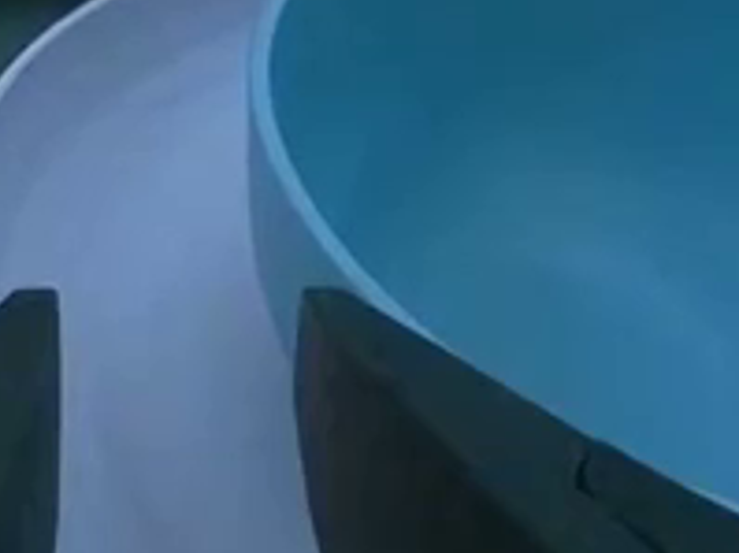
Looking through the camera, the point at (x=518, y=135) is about 0.31 metres away.
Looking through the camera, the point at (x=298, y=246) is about 0.18 metres away.
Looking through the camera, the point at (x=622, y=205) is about 0.31 metres away.
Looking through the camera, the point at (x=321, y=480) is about 0.10 metres away.
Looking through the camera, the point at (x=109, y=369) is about 0.25 metres away.
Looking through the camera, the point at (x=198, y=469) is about 0.24 metres away.
